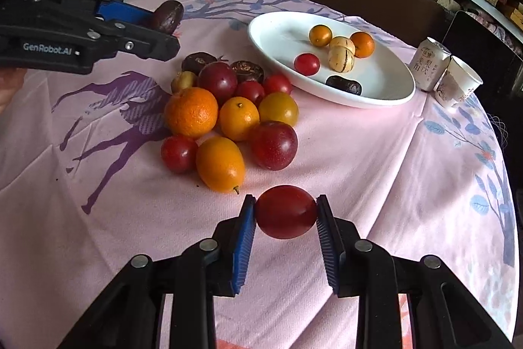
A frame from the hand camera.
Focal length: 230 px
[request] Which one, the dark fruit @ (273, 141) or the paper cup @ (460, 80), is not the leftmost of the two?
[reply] the paper cup
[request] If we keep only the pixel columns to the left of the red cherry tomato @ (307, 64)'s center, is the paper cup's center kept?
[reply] no
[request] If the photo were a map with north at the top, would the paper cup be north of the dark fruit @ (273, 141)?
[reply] yes
